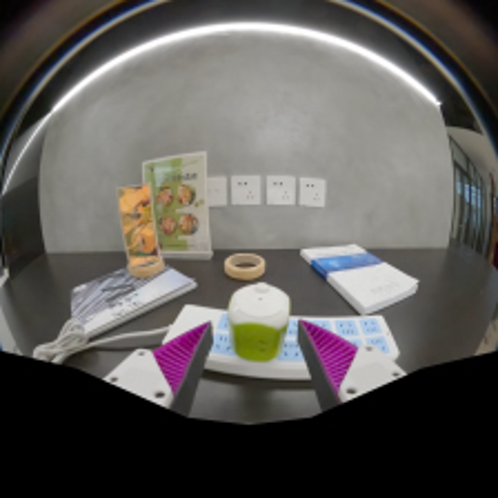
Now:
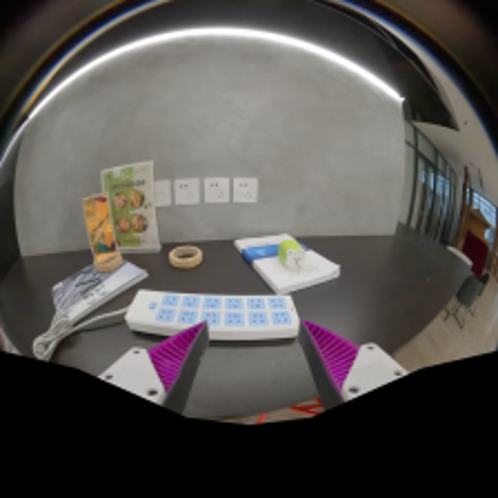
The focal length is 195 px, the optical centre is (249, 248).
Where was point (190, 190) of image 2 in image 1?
[250, 188]
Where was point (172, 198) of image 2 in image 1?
[228, 198]
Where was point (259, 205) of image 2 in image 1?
[326, 210]
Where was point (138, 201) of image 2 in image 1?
[188, 198]
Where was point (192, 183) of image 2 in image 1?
[252, 181]
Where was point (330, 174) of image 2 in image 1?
[395, 179]
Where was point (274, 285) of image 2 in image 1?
[358, 303]
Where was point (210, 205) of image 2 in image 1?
[272, 207]
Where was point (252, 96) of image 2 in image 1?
[311, 91]
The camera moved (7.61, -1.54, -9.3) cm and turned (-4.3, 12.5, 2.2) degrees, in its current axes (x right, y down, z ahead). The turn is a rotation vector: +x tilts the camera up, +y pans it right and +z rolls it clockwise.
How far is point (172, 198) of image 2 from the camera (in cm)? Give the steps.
In image 1: (228, 198)
Lens distortion: too large to triangulate
Depth ≈ 62.3 cm
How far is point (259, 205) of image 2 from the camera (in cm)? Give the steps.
In image 1: (326, 210)
Lens distortion: too large to triangulate
Depth ≈ 70.8 cm
